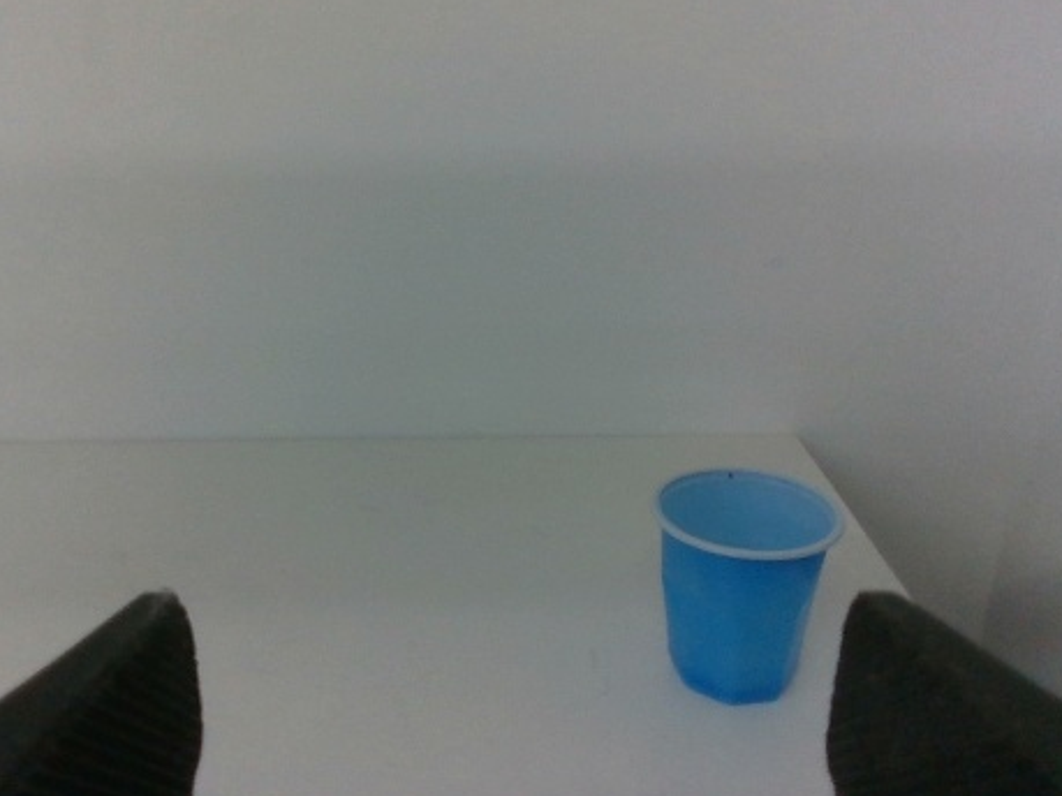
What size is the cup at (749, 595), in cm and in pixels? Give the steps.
Actual size: about 9.2 cm
Edges: (749, 470), (749, 702)
Size in pixels = 702 - 470 = 232 px
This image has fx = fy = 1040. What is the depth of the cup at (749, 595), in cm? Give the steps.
Distance from the camera = focal length * actual size / size in pixels = 1040 * 9.2 / 232 = 41.2 cm
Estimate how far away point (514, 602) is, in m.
0.495
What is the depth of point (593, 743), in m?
0.402
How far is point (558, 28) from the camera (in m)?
0.569
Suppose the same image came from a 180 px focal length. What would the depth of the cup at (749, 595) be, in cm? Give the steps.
Distance from the camera = focal length * actual size / size in pixels = 180 * 9.2 / 232 = 7.1 cm
